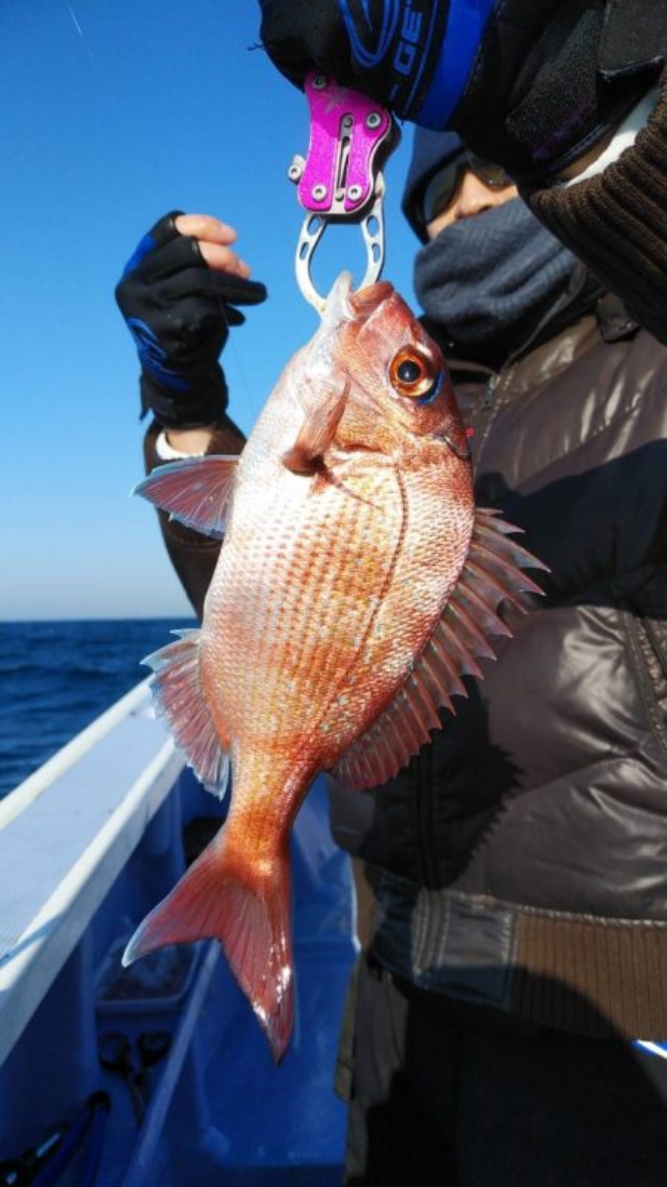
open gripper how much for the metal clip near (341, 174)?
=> Approximately 4.1 cm.
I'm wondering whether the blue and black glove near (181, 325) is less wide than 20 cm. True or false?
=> true
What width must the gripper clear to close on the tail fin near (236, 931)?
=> I'd put it at 7.7 cm.
